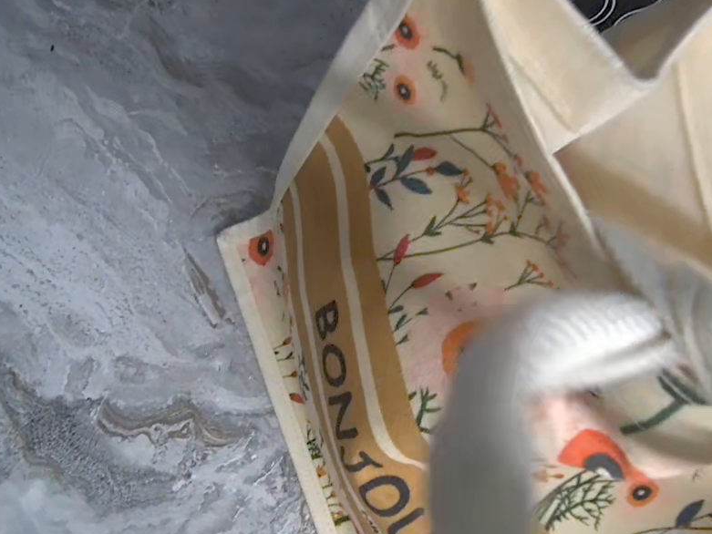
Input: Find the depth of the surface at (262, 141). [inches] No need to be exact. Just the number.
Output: 18
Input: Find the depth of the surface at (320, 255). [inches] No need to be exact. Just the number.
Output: 11
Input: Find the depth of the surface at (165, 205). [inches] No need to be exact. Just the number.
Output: 16
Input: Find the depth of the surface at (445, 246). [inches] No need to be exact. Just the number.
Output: 9
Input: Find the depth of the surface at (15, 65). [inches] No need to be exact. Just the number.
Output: 16
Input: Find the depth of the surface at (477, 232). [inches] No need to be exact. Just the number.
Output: 8
